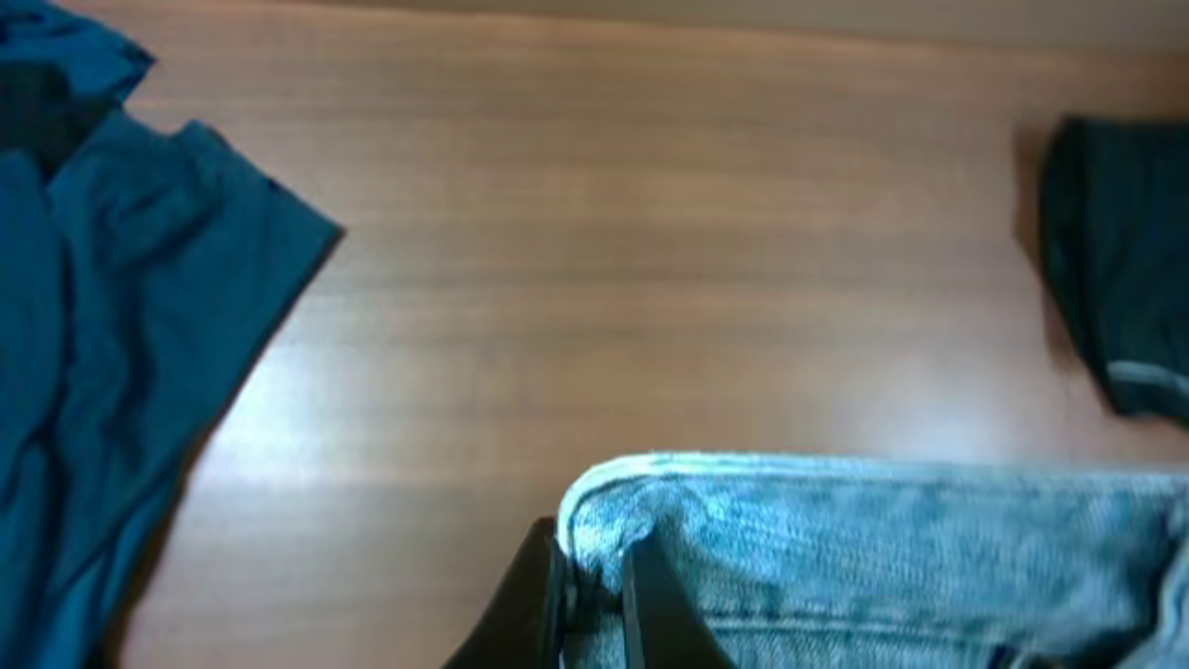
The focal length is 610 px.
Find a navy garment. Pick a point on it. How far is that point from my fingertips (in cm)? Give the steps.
Where the fingertips would meet: at (589, 550), depth ≈ 9.5 cm
Navy garment: at (1117, 164), depth ≈ 48.3 cm
Forward = object depth - fingertip depth = 48.3 - 9.5 = 38.8 cm
Right of the fingertips ≈ 42.4 cm
Down from the fingertips ≈ -17.3 cm
Distance = sqrt(forward^2 + right^2 + down^2) = sqrt(38.8^2 + 42.4^2 + (-17.3)^2) = 60.0 cm
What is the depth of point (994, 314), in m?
0.500
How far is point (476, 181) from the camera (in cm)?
47.2
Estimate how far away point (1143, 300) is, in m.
0.477
